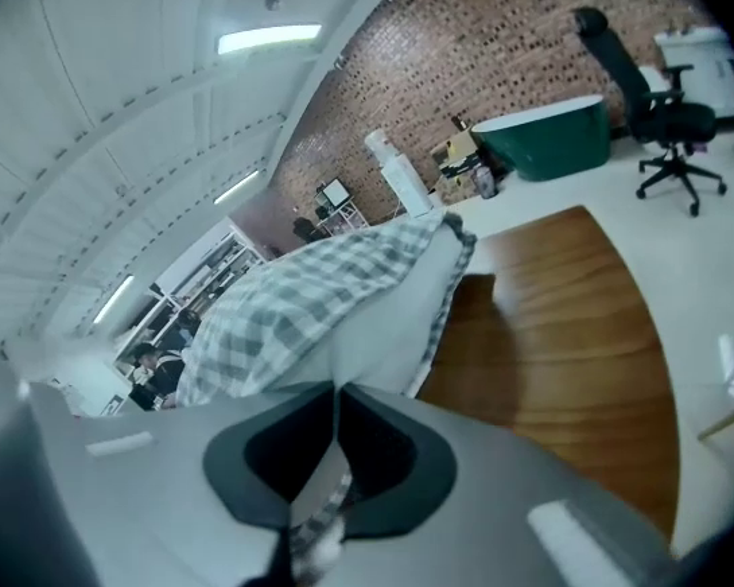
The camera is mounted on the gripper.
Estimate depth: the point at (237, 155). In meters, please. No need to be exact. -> Along the camera's viewing axis, the point at (237, 155) is 2.81 meters out.
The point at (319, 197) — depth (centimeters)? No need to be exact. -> In this image, the depth of the point at (319, 197) is roughly 343 centimeters.
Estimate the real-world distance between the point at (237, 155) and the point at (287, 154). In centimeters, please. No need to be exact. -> The distance separating the point at (237, 155) and the point at (287, 154) is roughly 100 centimeters.
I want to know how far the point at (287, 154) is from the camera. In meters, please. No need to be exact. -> From the viewpoint of this photo, the point at (287, 154) is 3.38 meters away.
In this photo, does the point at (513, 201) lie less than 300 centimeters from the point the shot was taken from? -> yes
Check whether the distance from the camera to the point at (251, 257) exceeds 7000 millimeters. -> no
